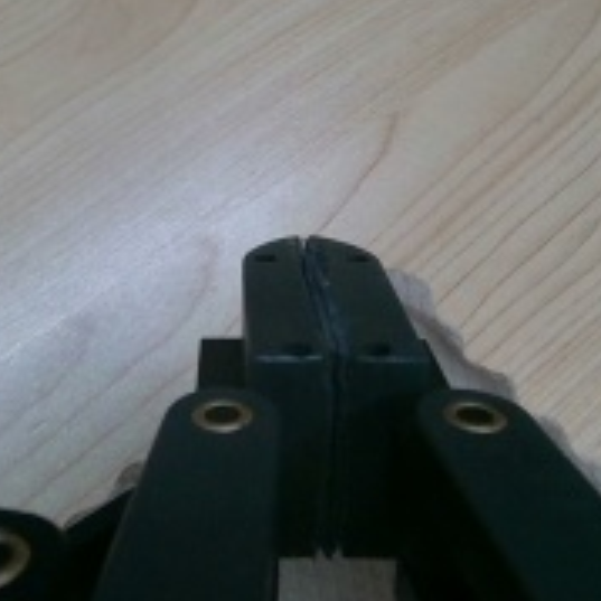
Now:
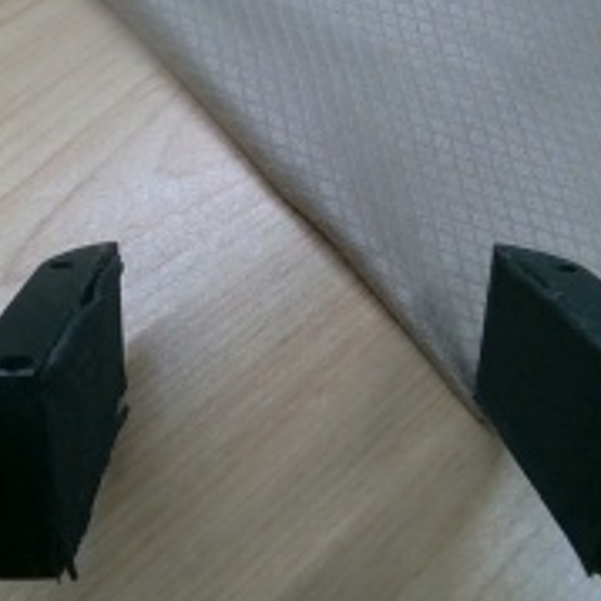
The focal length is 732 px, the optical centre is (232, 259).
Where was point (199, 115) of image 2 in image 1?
out of view
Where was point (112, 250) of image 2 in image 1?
on the gripper
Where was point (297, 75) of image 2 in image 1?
out of view
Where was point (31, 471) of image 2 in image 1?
on the gripper
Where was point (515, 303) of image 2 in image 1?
on the gripper
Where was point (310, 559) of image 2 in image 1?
out of view
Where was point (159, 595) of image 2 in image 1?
out of view
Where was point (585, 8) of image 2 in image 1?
out of view
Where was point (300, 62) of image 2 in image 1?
out of view
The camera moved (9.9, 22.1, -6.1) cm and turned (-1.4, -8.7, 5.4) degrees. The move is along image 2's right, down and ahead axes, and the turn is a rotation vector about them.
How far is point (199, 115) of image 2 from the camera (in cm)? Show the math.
In image 1: out of view, so can't triangulate
Depth by eye ≈ 13.0 cm
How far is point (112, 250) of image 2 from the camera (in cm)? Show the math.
In image 1: it moves with the camera, so can't triangulate
Depth by eye ≈ 9.2 cm
